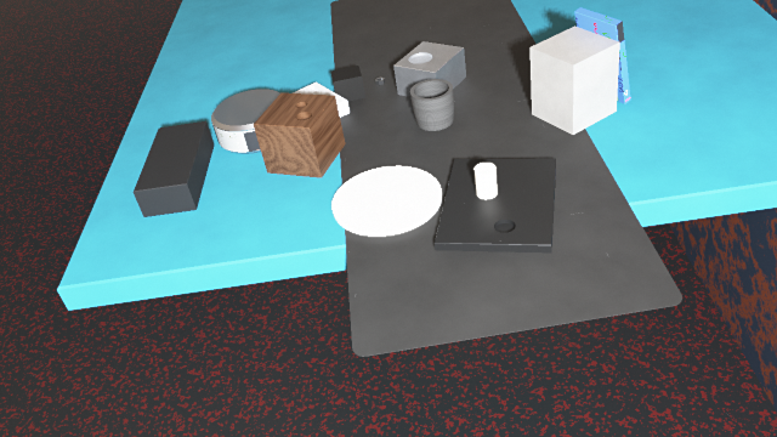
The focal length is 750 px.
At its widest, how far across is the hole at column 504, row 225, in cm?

approximately 2 cm

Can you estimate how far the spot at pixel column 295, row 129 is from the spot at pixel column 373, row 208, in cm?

approximately 11 cm

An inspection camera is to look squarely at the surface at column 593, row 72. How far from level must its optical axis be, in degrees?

approximately 0°

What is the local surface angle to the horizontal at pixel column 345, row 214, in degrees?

approximately 0°

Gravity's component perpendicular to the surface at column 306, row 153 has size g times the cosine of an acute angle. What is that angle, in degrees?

approximately 90°

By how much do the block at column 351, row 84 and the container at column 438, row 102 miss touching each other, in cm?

approximately 8 cm

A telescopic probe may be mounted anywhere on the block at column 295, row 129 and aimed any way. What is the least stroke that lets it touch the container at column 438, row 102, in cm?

approximately 8 cm

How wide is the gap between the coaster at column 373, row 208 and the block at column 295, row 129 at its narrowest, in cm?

approximately 3 cm

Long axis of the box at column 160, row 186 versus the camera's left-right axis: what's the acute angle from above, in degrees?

approximately 88°

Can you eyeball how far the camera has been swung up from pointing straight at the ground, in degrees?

approximately 53°

